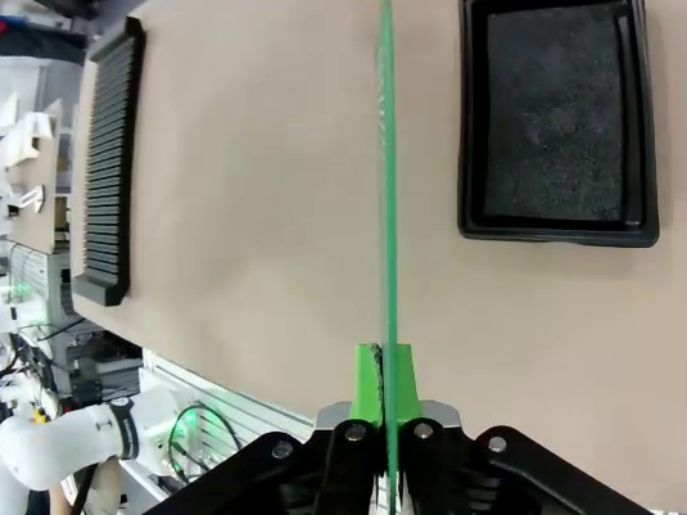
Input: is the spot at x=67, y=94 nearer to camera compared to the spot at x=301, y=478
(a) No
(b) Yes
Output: (a) No
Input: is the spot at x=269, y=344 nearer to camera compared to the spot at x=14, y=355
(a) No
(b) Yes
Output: (b) Yes
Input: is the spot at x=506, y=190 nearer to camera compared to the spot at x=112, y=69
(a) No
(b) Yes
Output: (b) Yes
